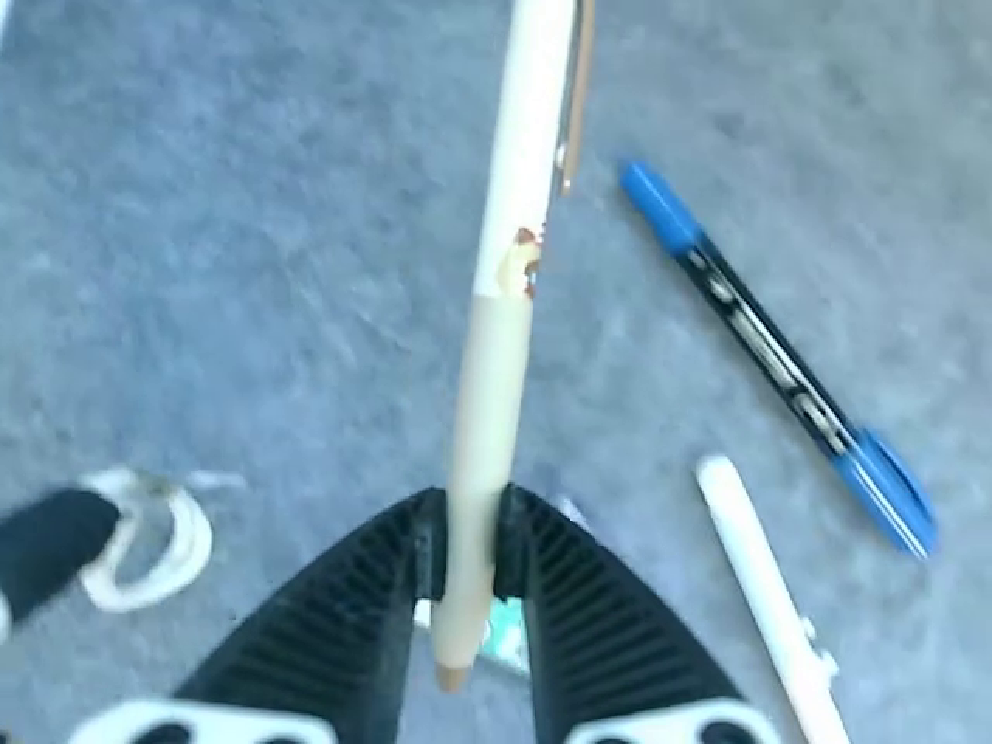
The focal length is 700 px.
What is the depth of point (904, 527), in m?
0.199
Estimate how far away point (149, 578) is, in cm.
22.0
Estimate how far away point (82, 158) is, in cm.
18.9
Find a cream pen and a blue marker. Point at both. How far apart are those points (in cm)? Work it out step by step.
Cream pen: at (504, 281), depth ≈ 11.7 cm
Blue marker: at (777, 365), depth ≈ 18.8 cm
Offset across the image ≈ 7.3 cm
Depth offset = 18.8 − 11.7 = 7.1 cm
Straight-line distance = √(offset across the image² + depth offset²) = √(7.3² + 7.1²) = 10.2 cm
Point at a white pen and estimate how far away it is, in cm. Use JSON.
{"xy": [761, 597], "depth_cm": 20.9}
